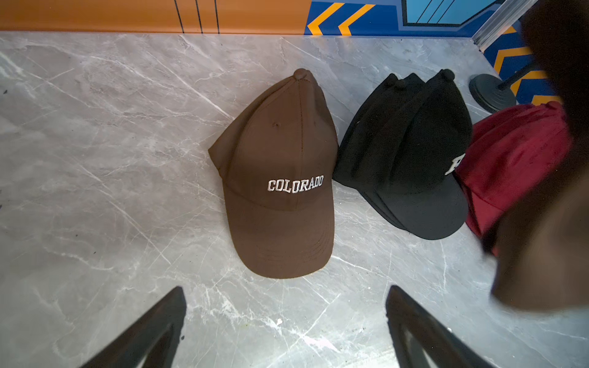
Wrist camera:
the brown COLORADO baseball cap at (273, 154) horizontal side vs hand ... left
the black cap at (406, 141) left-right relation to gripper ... right
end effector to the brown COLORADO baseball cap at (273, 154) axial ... 6 inches
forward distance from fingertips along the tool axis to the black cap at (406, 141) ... 8 inches
